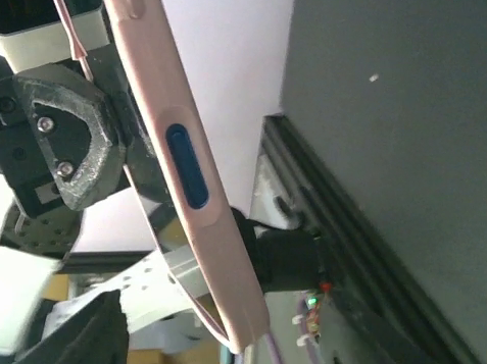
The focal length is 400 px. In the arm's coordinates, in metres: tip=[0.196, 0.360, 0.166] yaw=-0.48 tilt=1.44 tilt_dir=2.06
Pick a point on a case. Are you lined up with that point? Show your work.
Case: pixel (157, 90)
Going straight down, the gripper lands at: (227, 310)
Offset right in the picture ≈ 0.019 m (measured parallel to the ground, though from here the point appears left of the landing spot)
Offset up in the picture ≈ 0.047 m
Picture right, in the arm's axes = (cos(yaw), sin(yaw)) = (cos(-0.48), sin(-0.48)) = (0.887, -0.462)
Picture up, in the arm's axes = (-sin(yaw), cos(yaw)) = (0.462, 0.887)
Move = offset right * picture right + offset up * picture up = 0.019 * (0.887, -0.462) + 0.047 * (0.462, 0.887) = (0.039, 0.033) m
Goal = tip + move = (0.196, 0.360) + (0.039, 0.033) = (0.235, 0.393) m
Distance to move = sqrt(0.039^2 + 0.033^2) = 0.051 m
Lined up (within 0.02 m)? 0.051 >= 0.02, so no
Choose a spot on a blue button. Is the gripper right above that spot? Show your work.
Blue button: pixel (187, 165)
Going straight down, the gripper lands at: (227, 310)
Offset right in the picture ≈ 0.012 m (measured parallel to the ground, though from here the point appears left of the landing spot)
Offset up in the picture ≈ 0.033 m
Picture right, in the arm's axes = (cos(yaw), sin(yaw)) = (cos(-0.48), sin(-0.48)) = (0.887, -0.462)
Picture up, in the arm's axes = (-sin(yaw), cos(yaw)) = (0.462, 0.887)
Move = offset right * picture right + offset up * picture up = 0.012 * (0.887, -0.462) + 0.033 * (0.462, 0.887) = (0.026, 0.024) m
Goal = tip + move = (0.196, 0.360) + (0.026, 0.024) = (0.222, 0.384) m
Distance to move = sqrt(0.026^2 + 0.024^2) = 0.035 m
Lined up (within 0.02 m)? 0.035 >= 0.02, so no
